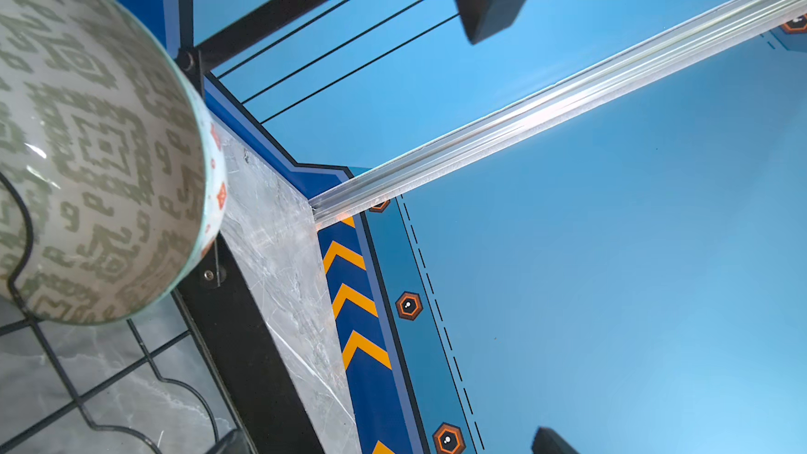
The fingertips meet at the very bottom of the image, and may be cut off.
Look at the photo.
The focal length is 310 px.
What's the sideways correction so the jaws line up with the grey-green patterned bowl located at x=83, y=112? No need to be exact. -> left 0.15 m
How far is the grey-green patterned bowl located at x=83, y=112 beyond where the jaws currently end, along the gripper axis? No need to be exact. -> approx. 0.10 m
